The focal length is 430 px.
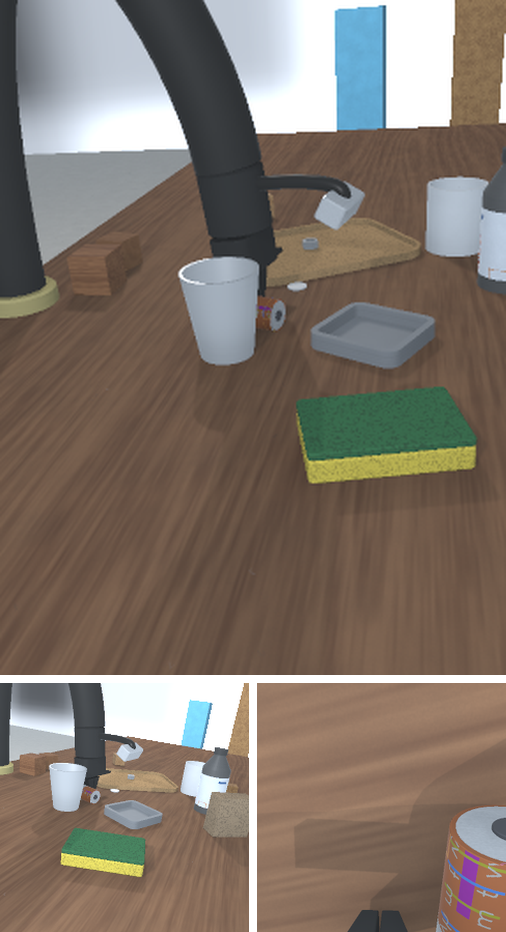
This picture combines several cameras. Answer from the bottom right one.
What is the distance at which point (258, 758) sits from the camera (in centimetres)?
12.4

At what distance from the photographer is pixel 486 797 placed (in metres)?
0.12

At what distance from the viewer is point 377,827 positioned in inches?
5.13

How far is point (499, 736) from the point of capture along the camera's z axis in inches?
4.50

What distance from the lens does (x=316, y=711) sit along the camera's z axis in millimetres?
117

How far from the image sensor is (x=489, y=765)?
118 mm

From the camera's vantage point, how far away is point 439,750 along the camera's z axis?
0.12 metres
